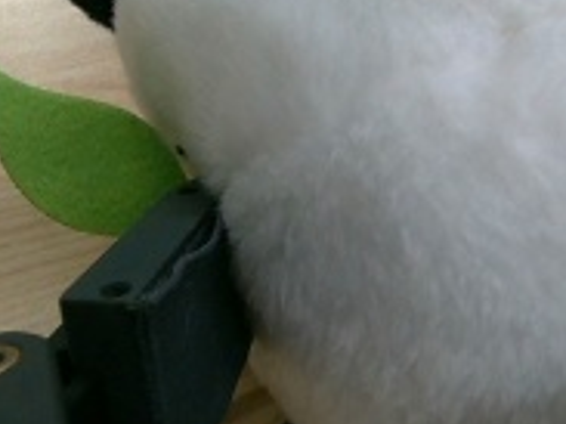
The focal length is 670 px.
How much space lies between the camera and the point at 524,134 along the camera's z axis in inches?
2.85

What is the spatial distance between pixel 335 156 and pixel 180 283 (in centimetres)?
2.3

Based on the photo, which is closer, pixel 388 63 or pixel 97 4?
pixel 388 63

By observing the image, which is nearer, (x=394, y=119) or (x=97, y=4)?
(x=394, y=119)

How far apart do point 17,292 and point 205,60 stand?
80 mm

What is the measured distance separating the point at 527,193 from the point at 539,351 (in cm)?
1.9

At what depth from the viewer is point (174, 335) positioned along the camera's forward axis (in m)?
0.077

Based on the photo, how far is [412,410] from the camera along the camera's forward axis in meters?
0.081

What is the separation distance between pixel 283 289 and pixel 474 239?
26 millimetres

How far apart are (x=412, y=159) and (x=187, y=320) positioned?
0.103 ft

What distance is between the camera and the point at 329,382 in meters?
0.087

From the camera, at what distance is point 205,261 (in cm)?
8.4

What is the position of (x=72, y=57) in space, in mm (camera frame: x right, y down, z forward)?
(-52, -40, 187)

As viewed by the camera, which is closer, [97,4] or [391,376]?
[391,376]

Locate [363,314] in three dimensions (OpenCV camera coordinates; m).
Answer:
(0.010, 0.012, 0.082)

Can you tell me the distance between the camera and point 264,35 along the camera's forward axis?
83 mm

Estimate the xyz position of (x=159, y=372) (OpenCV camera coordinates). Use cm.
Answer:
(-1.2, 1.7, 7.4)

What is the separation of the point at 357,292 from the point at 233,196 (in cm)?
2.2

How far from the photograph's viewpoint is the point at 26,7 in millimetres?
194

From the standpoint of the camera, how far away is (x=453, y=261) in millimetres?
75

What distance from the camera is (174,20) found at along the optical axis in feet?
0.298
